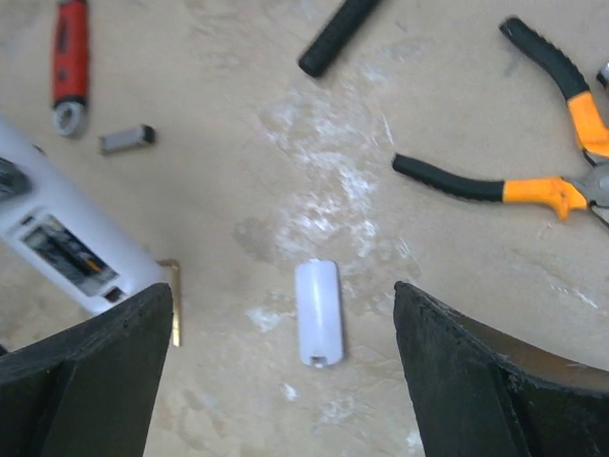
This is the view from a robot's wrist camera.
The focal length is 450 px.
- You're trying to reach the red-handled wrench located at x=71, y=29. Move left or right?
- Left.
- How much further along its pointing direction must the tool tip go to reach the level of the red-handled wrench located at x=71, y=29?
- ~313 mm.
